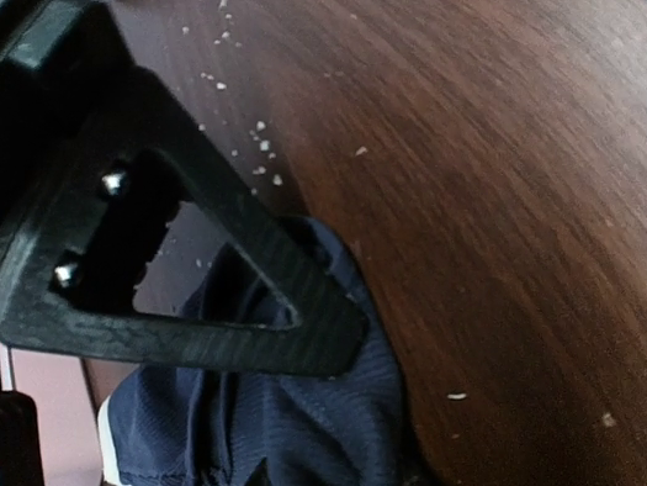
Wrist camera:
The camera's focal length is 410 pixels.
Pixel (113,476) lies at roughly 9 in from the camera.
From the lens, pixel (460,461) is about 3 in away.
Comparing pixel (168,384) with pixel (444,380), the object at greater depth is pixel (168,384).
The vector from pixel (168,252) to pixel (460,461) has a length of 6 in.
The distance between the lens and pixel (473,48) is 3 in.
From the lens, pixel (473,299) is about 3 in away.
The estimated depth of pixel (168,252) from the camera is 8 in.
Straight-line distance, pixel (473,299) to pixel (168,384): 6 in.
